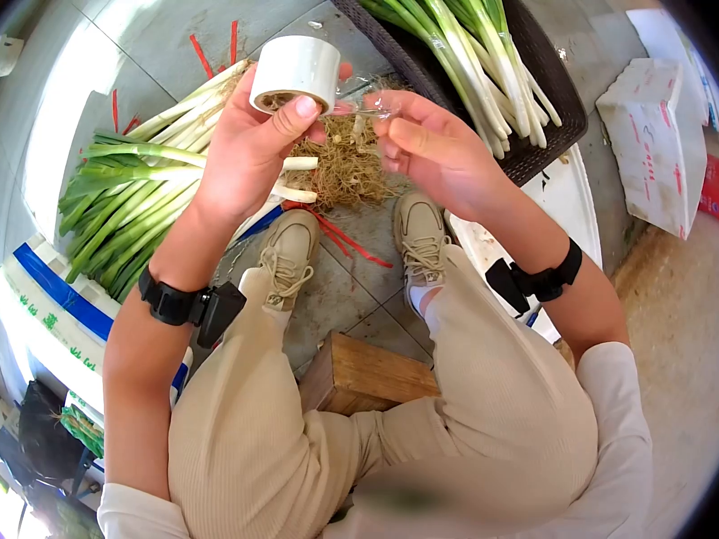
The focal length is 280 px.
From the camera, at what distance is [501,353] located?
10.07 inches

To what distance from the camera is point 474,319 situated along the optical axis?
323 mm

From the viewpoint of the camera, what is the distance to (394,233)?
56.9cm

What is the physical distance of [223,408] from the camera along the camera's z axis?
0.200 metres

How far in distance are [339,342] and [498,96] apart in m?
0.664

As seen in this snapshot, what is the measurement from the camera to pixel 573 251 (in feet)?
0.716

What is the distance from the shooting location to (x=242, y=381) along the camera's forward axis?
0.238 meters

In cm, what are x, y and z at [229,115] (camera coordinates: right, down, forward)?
(-9.6, -11.8, 16.9)

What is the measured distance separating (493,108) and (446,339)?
0.443 meters

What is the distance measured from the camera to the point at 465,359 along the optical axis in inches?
11.99

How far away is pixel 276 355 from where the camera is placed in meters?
0.342

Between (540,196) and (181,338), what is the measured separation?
769 mm

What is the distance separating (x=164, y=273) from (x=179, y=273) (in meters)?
0.016

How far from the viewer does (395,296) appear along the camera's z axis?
2.094ft

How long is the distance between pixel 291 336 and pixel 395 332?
261mm

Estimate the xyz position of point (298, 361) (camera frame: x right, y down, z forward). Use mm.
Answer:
(-159, 240, 687)

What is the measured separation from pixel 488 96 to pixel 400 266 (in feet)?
1.376

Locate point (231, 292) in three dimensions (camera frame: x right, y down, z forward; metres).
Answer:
(-0.122, 0.021, 0.243)
